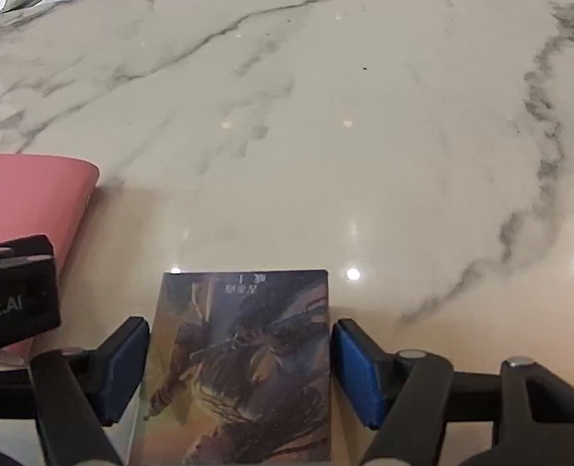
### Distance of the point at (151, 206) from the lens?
It's about 0.218 m away.

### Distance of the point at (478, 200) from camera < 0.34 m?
Yes.

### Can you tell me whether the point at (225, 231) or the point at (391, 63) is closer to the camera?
I'd say the point at (225, 231).

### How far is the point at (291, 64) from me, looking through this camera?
Looks like 0.284 m.

